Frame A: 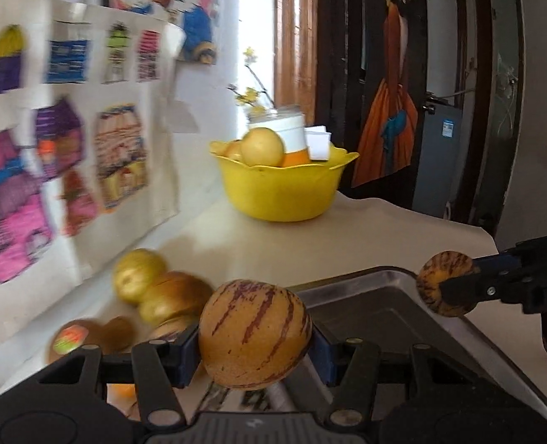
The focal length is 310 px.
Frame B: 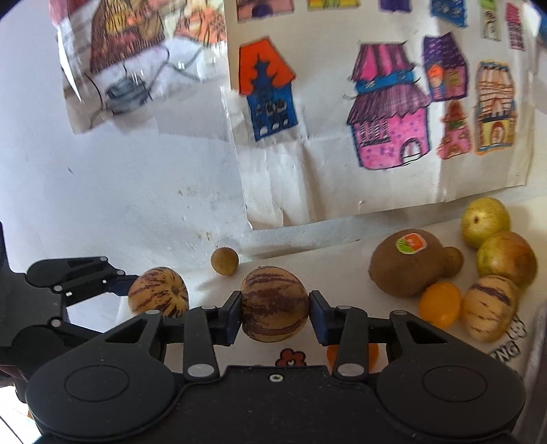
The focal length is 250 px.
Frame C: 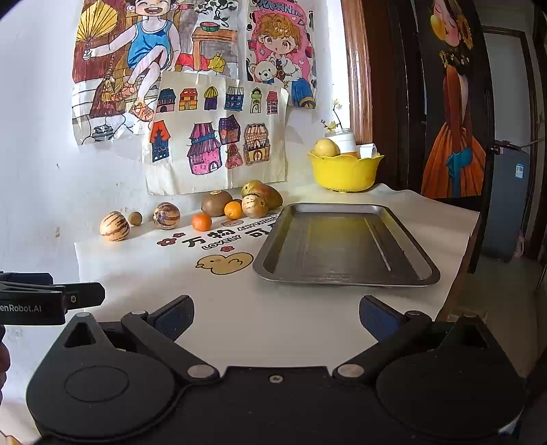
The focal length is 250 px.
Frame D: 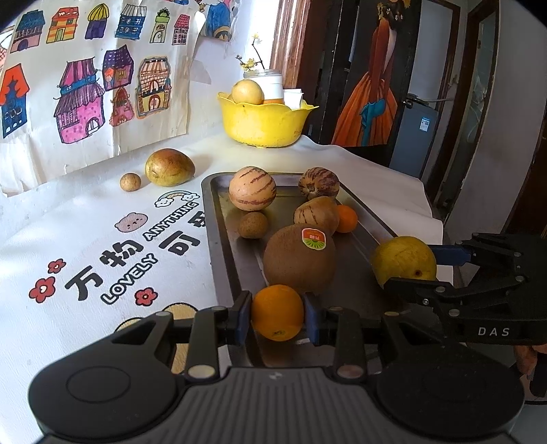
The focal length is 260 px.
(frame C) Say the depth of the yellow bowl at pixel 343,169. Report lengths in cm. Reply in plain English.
Its depth is about 59.5 cm.

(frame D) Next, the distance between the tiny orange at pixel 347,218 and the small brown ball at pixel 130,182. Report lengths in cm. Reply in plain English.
Estimated: 27.4 cm.

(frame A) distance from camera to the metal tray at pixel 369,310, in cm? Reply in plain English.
Estimated at 28.3 cm.

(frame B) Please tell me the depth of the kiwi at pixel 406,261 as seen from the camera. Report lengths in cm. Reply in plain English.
Estimated at 16.2 cm.

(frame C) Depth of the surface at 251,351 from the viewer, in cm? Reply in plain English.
Somewhere near 17.6 cm.

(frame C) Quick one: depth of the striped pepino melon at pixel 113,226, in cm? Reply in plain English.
That's 35.6 cm.

